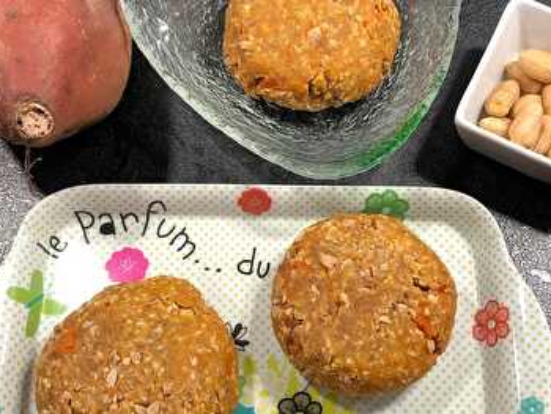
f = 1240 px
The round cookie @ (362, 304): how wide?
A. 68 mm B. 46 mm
A. 68 mm
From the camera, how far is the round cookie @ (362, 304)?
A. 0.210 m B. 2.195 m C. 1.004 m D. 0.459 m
D. 0.459 m
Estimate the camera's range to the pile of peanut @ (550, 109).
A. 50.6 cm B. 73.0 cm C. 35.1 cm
A. 50.6 cm
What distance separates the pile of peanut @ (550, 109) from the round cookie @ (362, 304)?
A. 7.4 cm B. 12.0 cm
B. 12.0 cm
